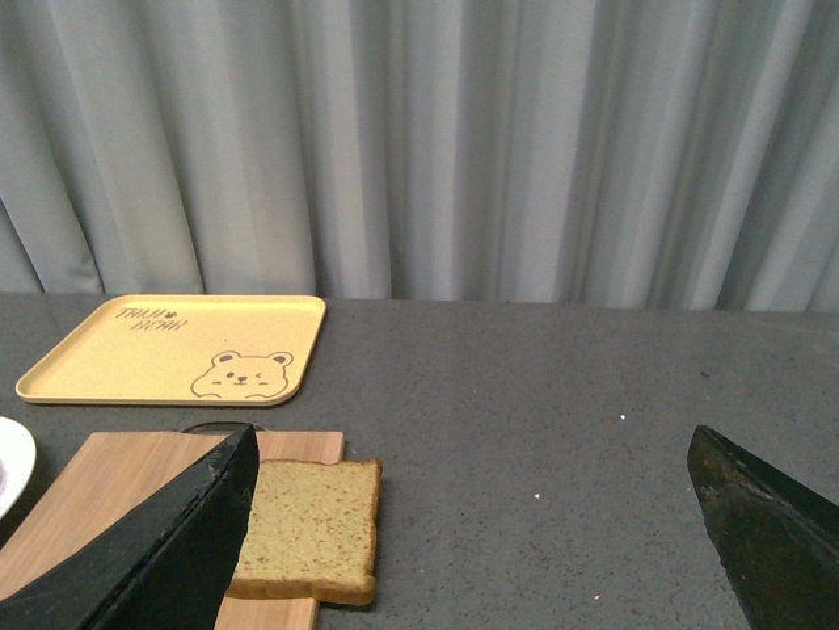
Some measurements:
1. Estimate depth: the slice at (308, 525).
38.9cm.
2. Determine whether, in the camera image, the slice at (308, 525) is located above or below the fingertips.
Below.
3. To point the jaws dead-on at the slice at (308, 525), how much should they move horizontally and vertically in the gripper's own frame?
Left 9.2cm, down 25.7cm.
